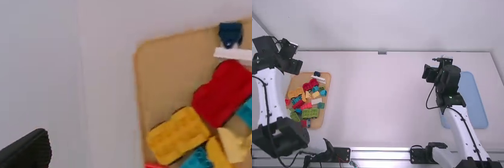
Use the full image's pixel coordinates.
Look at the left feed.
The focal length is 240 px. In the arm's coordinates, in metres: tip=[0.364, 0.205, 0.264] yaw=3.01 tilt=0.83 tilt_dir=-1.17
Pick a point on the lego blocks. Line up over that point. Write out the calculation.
Lego blocks: pixel (178, 136)
Where the gripper would land: (246, 118)
Error right in the image ≈ -0.097 m
Error up in the image ≈ -0.027 m
Image right, in the arm's axes = (cos(yaw), sin(yaw)) = (cos(3.01), sin(3.01)) = (-0.991, 0.131)
Image up, in the arm's axes = (-sin(yaw), cos(yaw)) = (-0.131, -0.991)
Move = error right · image right + error up · image up = -0.097 · (-0.991, 0.131) + (-0.027) · (-0.131, -0.991) = (0.100, 0.014) m
Goal = tip + move = (0.364, 0.205) + (0.100, 0.014) = (0.464, 0.219) m
Distance to move = √(0.100² + 0.014²) = 0.101 m
Already lined up (within 0.02 m)? 0.101 ≥ 0.02, so no
